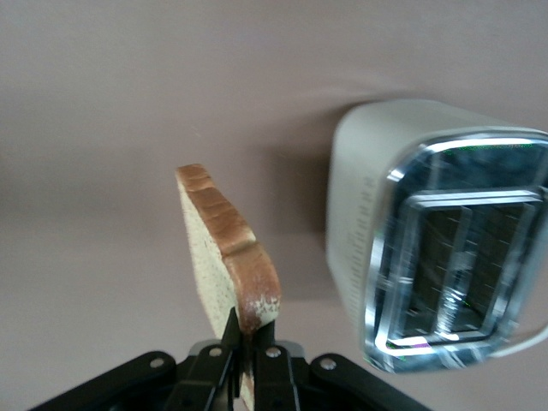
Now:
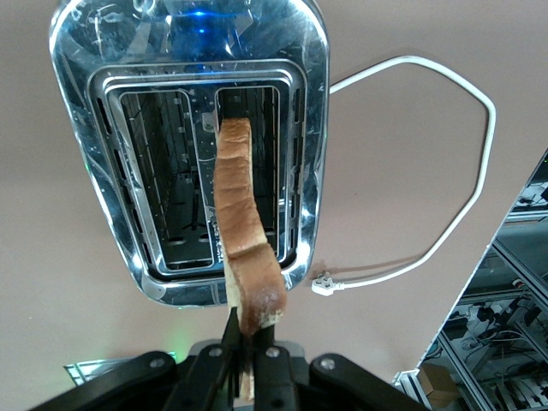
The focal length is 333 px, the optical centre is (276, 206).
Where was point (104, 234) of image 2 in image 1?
hidden
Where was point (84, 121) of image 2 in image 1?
[391, 226]
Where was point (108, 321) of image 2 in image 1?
hidden
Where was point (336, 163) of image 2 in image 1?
hidden
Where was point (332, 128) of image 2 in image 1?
hidden
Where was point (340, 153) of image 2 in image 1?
hidden
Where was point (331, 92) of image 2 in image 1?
hidden
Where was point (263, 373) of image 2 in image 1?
on the gripper
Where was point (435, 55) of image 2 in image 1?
out of view
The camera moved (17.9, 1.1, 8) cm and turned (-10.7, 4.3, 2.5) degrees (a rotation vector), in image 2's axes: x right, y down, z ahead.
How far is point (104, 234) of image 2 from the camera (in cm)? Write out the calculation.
Match in image 1: hidden, so can't triangulate
Depth ≈ 44.7 cm
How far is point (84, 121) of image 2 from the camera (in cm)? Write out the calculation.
Match in image 1: (391, 226)
Lens distortion: small
Without the rotation = (391, 226) rotated by (10.7, -4.3, -2.5) degrees = (364, 159)
Shift in x = 364 − 84 = 280 px
Pixels from centre = 364 − 276 = 88 px
Depth = (focal length × move right − pixels from centre × move ahead) / shift = (333 × 17.9 − 88 × 8) / 280 = (5960.7 − 704) / 280 = 5256.7 / 280 = 18.8 cm
